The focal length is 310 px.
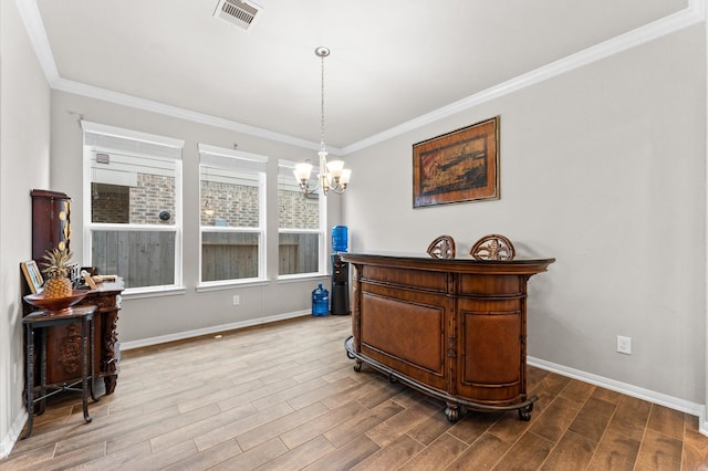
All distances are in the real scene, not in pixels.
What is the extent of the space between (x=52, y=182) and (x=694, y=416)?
5723 millimetres

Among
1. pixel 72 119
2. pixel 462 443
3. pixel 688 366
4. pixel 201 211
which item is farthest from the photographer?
pixel 201 211

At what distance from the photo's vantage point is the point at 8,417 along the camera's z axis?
1.82 m

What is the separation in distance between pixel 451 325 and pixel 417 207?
90.5 inches

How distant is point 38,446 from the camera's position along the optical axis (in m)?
1.82

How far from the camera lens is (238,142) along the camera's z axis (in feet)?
14.0

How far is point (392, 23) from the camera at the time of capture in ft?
7.54

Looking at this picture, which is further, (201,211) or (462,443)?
(201,211)

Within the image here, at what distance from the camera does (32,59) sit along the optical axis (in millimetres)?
2385

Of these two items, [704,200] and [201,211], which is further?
[201,211]

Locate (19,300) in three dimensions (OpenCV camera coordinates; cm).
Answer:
(-233, 45, 213)

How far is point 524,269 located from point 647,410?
152cm

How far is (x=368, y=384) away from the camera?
259cm

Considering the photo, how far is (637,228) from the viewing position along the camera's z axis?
2.39 meters

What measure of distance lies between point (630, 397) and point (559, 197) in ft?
5.54

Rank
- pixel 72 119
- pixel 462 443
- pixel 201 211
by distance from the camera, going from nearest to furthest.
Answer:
pixel 462 443 → pixel 72 119 → pixel 201 211

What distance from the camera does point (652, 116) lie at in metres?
2.33

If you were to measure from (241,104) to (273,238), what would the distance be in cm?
187

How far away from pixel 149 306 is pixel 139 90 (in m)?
2.41

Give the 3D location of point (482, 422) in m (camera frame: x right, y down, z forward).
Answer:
(0.86, 1.25, 2.04)

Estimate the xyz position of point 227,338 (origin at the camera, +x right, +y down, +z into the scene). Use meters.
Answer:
(-1.56, 1.28, 3.77)

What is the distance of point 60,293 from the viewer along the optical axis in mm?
2025
